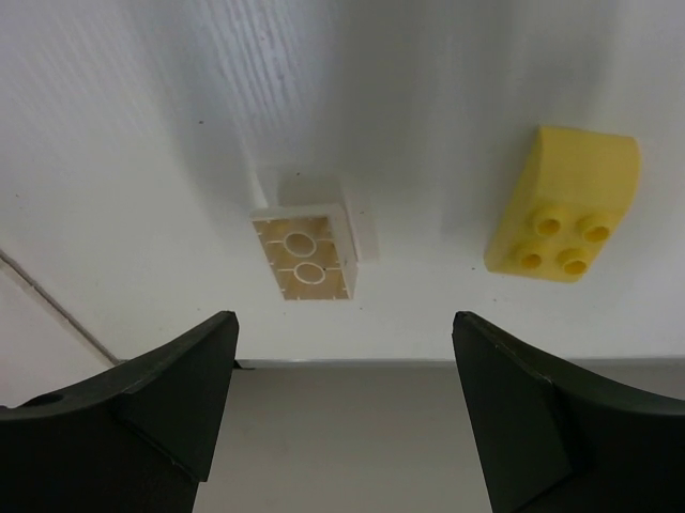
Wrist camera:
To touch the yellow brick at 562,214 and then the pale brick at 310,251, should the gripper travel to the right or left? Left
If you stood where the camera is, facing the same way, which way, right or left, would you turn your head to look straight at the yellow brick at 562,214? Right
